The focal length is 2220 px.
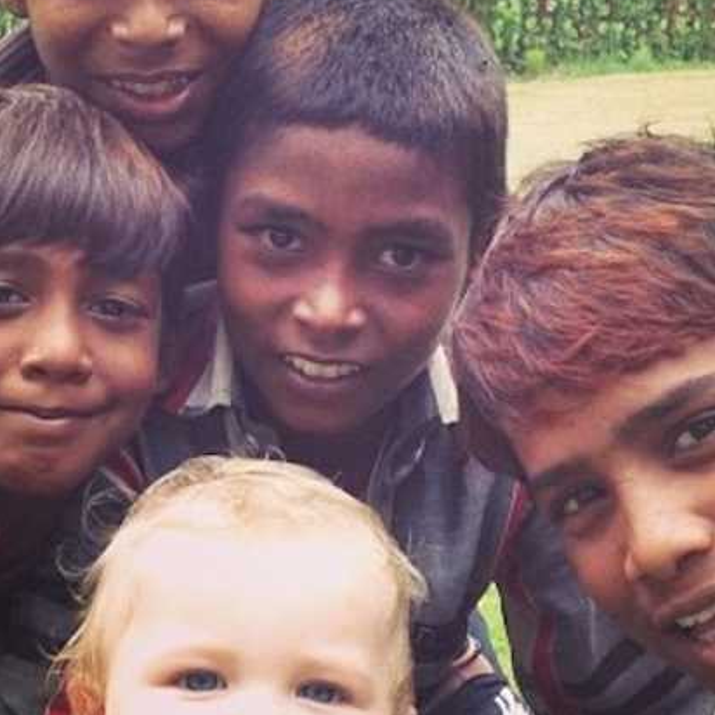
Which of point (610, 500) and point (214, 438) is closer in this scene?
point (610, 500)

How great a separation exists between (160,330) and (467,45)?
40cm

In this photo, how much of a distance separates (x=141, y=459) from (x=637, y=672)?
1.69ft

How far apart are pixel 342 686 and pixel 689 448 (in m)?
0.26

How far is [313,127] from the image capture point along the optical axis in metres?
1.81

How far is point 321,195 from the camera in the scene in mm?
1798

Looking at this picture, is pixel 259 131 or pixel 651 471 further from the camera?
pixel 259 131

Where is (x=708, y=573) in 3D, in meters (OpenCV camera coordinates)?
(0.22, 0.13, 1.35)

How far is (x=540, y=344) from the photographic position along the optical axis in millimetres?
1406

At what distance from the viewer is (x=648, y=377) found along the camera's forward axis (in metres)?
1.38

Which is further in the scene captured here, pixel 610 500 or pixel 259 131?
pixel 259 131

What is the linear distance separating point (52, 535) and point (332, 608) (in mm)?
494

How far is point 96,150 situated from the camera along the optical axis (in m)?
1.72

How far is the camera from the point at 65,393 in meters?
1.65

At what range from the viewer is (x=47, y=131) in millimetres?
1724

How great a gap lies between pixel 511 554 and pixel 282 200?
369 millimetres

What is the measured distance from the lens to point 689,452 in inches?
53.7

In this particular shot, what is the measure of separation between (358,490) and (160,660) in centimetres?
59

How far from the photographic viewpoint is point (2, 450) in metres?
1.66

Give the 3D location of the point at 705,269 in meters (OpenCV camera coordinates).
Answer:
(0.22, -0.06, 1.40)

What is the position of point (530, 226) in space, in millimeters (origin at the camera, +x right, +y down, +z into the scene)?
(117, -89, 1494)
